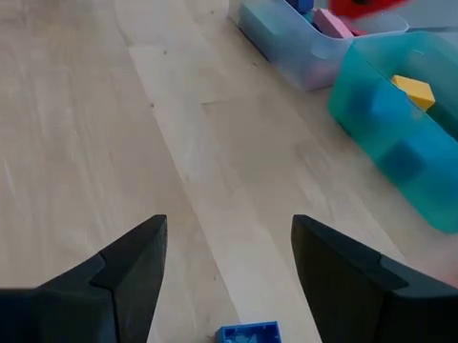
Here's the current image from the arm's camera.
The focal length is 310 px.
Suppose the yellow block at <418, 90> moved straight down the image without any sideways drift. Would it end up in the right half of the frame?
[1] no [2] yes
2
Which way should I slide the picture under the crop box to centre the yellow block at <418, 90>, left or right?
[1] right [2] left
2
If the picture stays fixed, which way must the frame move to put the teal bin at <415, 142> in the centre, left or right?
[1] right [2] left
1
